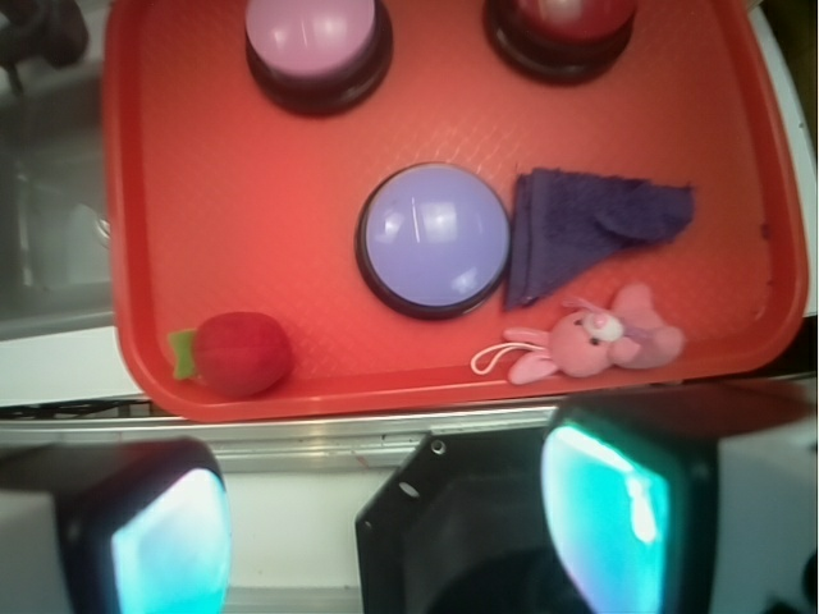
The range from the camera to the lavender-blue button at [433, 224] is 20.8 centimeters.
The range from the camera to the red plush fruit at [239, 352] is 20.2 centimeters.
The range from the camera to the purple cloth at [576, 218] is 22.2 centimeters.
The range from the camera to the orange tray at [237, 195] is 24.4 centimeters.
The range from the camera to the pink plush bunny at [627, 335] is 20.4 centimeters.
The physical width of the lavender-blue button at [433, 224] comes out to 7.6 centimeters.
